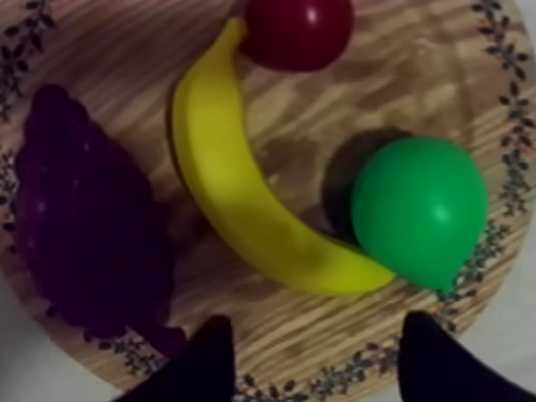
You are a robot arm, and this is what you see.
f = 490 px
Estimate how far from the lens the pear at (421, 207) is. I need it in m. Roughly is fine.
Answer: 0.21 metres
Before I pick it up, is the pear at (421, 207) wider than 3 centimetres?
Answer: yes
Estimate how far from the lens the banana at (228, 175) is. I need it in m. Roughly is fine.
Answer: 0.21 metres
